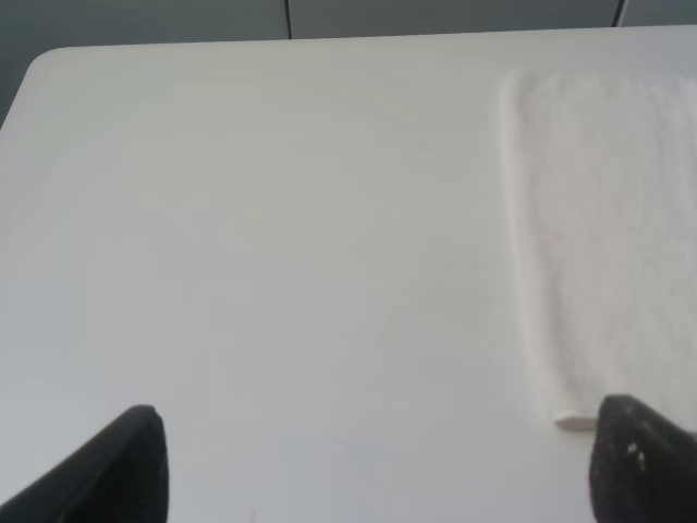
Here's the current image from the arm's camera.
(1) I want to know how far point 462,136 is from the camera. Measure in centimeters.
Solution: 55.3 cm or so.
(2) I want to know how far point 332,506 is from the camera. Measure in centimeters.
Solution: 35.9 cm or so.
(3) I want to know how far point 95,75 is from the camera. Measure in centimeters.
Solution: 60.9 cm or so.
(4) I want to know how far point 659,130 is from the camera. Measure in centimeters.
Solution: 55.3 cm or so.
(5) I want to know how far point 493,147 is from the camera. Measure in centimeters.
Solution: 54.5 cm or so.
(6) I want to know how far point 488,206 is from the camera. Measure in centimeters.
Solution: 50.3 cm or so.
